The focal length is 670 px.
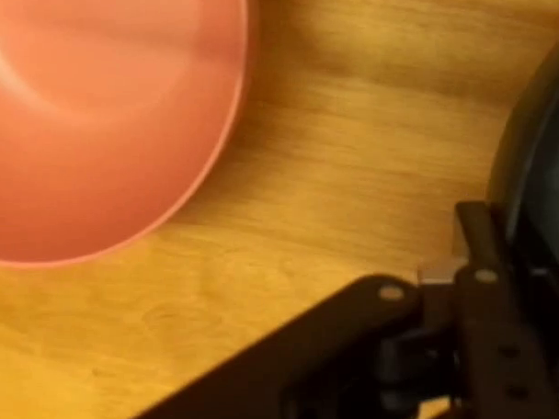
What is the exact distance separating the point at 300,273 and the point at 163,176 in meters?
0.076

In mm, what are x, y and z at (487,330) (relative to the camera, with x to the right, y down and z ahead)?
(32, 18, 100)

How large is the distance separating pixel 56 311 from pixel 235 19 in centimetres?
16.8

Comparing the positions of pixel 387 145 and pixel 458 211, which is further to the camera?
pixel 387 145

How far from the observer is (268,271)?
29.5 centimetres

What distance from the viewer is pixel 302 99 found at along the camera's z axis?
0.265m

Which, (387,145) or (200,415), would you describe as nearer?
(200,415)

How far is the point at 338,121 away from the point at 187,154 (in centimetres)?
6.1

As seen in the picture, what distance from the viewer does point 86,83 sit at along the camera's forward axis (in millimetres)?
283

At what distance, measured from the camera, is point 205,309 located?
310 mm

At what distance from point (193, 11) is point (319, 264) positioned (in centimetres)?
11.4

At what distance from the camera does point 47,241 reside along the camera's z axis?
251 mm

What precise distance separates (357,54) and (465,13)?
4.3 centimetres

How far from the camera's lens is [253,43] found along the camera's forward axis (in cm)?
21.5

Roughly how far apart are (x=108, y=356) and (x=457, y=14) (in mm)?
222

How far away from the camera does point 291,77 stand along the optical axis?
0.263 metres

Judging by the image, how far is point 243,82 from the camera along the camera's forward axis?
204 mm

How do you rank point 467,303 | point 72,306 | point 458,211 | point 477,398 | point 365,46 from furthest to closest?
point 72,306 > point 365,46 > point 458,211 > point 467,303 > point 477,398

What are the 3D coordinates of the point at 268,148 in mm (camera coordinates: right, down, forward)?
(-4, -25, 276)

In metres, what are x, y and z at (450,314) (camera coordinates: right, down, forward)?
(0.030, 0.019, 0.117)

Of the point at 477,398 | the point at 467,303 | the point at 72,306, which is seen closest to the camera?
the point at 477,398

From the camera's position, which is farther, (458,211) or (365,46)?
(365,46)

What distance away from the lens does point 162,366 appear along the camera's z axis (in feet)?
1.071
